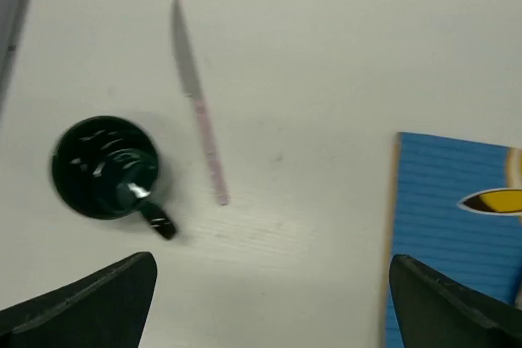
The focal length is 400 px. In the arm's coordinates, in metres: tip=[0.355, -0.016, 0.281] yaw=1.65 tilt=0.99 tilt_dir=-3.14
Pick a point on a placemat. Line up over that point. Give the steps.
Placemat: pixel (454, 241)
Spot straight below the gripper: (251, 258)
Gap right in the image ≈ 0.226 m
Gap up in the image ≈ 0.020 m
Image right, in the arm's axes = (cos(yaw), sin(yaw)) = (cos(1.65), sin(1.65)) = (-0.079, 0.997)
Image up, in the arm's axes = (-sin(yaw), cos(yaw)) = (-0.997, -0.079)
Move = gap right · image right + gap up · image up = 0.226 · (-0.079, 0.997) + 0.020 · (-0.997, -0.079) = (-0.038, 0.224) m
Goal = tip + move = (0.355, -0.016) + (-0.038, 0.224) = (0.317, 0.208) m
Distance to move = √((-0.038)² + 0.224²) = 0.227 m
Already lined up (within 0.02 m)? 0.227 ≥ 0.02, so no
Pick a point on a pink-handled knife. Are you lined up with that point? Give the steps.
Pink-handled knife: pixel (199, 102)
Spot straight below the gripper: (251, 258)
Gap right in the image ≈ -0.059 m
Gap up in the image ≈ 0.166 m
Image right, in the arm's axes = (cos(yaw), sin(yaw)) = (cos(1.65), sin(1.65)) = (-0.079, 0.997)
Image up, in the arm's axes = (-sin(yaw), cos(yaw)) = (-0.997, -0.079)
Move = gap right · image right + gap up · image up = -0.059 · (-0.079, 0.997) + 0.166 · (-0.997, -0.079) = (-0.161, -0.072) m
Goal = tip + move = (0.355, -0.016) + (-0.161, -0.072) = (0.194, -0.088) m
Distance to move = √((-0.161)² + (-0.072)²) = 0.176 m
Lined up (within 0.02 m)? 0.176 ≥ 0.02, so no
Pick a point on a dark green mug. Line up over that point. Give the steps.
Dark green mug: pixel (102, 166)
Spot straight below the gripper: (251, 258)
Gap right in the image ≈ -0.144 m
Gap up in the image ≈ 0.086 m
Image right, in the arm's axes = (cos(yaw), sin(yaw)) = (cos(1.65), sin(1.65)) = (-0.079, 0.997)
Image up, in the arm's axes = (-sin(yaw), cos(yaw)) = (-0.997, -0.079)
Move = gap right · image right + gap up · image up = -0.144 · (-0.079, 0.997) + 0.086 · (-0.997, -0.079) = (-0.074, -0.150) m
Goal = tip + move = (0.355, -0.016) + (-0.074, -0.150) = (0.281, -0.166) m
Distance to move = √((-0.074)² + (-0.150)²) = 0.167 m
Already lined up (within 0.02 m)? 0.167 ≥ 0.02, so no
